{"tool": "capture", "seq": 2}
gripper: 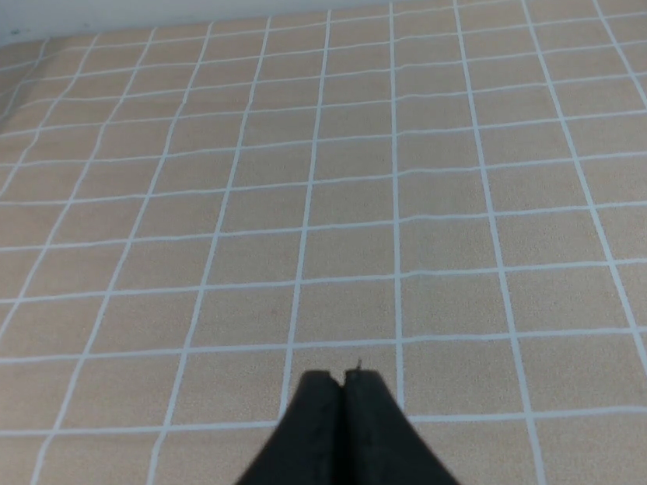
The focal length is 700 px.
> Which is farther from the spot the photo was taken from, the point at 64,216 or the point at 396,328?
the point at 64,216
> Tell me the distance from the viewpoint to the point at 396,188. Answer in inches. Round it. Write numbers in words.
fourteen inches
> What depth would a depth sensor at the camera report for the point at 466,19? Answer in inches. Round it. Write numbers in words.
eighteen inches
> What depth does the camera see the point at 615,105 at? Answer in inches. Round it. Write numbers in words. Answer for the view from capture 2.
fifteen inches
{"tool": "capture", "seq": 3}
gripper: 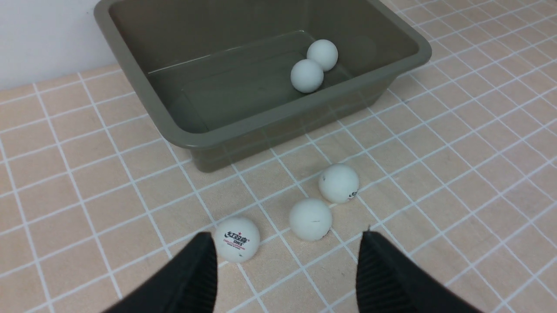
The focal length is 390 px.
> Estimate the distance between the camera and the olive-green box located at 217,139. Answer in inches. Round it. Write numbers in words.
twelve inches
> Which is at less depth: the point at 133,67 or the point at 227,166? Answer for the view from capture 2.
the point at 227,166
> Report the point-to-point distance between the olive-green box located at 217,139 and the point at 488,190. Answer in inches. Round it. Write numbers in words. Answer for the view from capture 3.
twelve inches
